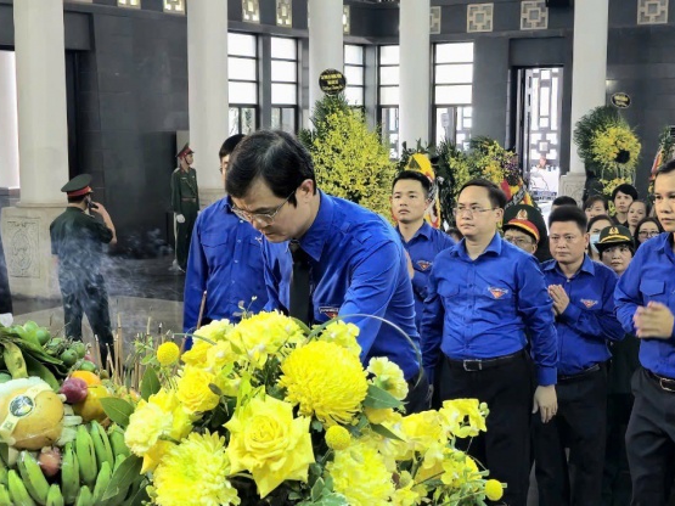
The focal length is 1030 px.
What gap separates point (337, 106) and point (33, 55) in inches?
177

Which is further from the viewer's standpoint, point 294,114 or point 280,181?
point 294,114

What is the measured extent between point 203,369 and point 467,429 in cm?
51

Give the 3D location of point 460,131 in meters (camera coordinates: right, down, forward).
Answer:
(2.52, -2.48, 21.24)

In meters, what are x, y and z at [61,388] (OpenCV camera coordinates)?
(-0.54, 0.27, 2.00)

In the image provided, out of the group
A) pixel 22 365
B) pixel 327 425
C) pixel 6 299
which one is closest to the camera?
pixel 327 425

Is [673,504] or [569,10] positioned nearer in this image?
[673,504]

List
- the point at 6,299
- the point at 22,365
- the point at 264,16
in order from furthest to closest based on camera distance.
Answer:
the point at 264,16, the point at 6,299, the point at 22,365

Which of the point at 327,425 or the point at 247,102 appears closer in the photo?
the point at 327,425

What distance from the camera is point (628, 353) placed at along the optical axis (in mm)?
5507

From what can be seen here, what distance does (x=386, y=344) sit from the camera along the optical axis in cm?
297

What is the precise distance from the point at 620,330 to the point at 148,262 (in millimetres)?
11199

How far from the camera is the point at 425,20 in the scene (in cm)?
1538

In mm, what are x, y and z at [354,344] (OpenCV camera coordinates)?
(26, 143, 1609)

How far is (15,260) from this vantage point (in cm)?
1188

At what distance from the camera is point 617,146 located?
13917 mm

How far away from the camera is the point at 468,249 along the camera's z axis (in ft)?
15.5

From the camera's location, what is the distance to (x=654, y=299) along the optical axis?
4.28 metres

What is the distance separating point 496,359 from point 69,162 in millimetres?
12035

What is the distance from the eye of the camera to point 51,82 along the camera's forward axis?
1134cm

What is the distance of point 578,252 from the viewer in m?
5.09

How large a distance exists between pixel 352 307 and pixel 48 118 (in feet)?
31.5

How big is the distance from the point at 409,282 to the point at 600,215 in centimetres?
451
